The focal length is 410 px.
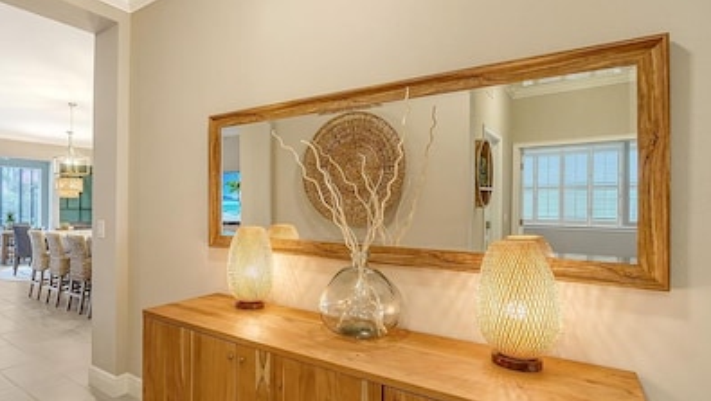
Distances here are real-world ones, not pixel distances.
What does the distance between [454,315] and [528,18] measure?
1.05 metres

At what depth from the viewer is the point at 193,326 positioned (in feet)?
5.25

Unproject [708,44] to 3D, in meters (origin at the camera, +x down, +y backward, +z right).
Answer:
(-0.42, -1.30, 0.92)

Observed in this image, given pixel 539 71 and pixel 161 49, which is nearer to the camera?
pixel 539 71

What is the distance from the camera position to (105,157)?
103 inches

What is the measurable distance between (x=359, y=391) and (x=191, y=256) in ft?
4.70

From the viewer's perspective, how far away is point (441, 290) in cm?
162

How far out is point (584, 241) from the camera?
4.70 feet

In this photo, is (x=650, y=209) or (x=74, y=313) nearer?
(x=650, y=209)

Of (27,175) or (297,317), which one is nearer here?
(297,317)

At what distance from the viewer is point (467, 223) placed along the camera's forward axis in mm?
1585

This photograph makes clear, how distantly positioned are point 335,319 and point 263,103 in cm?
112

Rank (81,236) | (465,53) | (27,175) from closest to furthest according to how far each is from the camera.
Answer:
(465,53) → (81,236) → (27,175)

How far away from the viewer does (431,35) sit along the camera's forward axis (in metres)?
1.65

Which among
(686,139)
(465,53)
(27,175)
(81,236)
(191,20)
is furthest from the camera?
(27,175)

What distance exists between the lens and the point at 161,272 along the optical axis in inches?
94.7

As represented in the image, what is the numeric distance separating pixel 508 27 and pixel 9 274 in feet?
28.1

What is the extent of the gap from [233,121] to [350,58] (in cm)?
71

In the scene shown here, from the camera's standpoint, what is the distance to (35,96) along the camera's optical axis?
4.80m

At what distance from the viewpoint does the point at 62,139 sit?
7.83 metres

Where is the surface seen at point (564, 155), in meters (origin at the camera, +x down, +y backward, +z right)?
(-0.15, -1.51, 0.66)

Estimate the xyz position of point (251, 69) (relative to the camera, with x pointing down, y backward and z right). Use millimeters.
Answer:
(-682, -2092, -560)

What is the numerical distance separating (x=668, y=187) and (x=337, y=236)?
1096 mm
